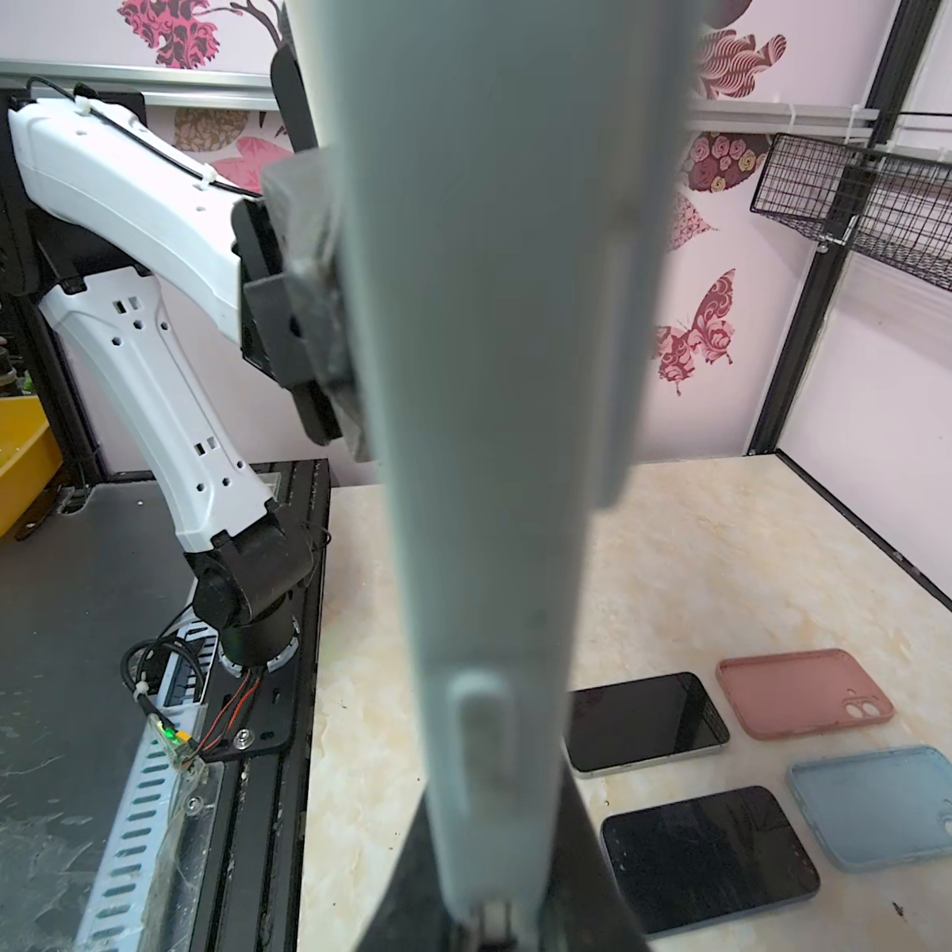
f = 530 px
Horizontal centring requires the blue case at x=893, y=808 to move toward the left.
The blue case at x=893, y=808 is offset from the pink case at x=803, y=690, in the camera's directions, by 27 millimetres to the right, 55 millimetres down and 81 millimetres back.
